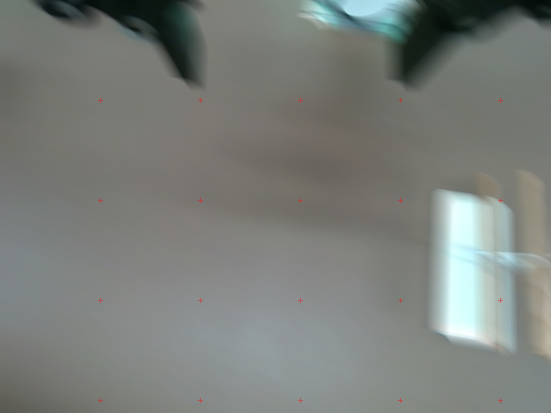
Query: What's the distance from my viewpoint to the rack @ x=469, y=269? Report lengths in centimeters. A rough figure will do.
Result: 56 centimetres.
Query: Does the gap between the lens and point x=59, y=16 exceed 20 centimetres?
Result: No.
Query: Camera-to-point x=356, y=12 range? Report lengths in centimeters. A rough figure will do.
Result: 68 centimetres.
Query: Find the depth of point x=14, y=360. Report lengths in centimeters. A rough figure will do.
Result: 53 centimetres.
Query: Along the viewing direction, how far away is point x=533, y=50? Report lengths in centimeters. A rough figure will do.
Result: 68 centimetres.
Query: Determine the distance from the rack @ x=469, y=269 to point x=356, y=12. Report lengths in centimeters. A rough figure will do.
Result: 54 centimetres.
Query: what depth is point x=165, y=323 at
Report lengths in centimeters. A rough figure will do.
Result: 54 centimetres.
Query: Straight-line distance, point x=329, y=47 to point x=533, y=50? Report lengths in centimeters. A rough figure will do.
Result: 41 centimetres.
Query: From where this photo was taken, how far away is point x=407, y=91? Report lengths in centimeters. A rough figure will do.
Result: 65 centimetres.
